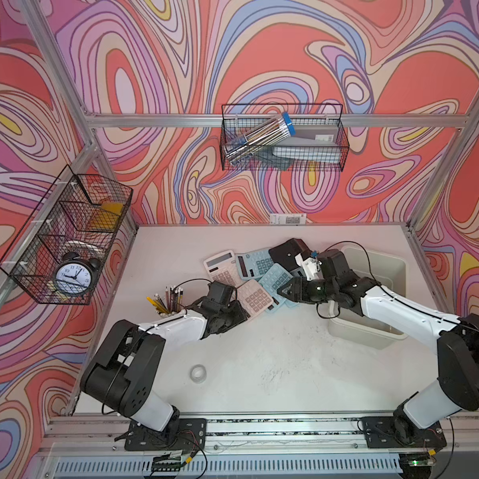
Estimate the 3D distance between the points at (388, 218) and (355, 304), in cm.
75.8
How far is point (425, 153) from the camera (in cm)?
102.6
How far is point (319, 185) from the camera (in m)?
1.14
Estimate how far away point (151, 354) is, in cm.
46.2
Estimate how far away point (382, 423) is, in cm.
76.0
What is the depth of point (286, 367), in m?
0.86
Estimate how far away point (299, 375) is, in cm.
85.1
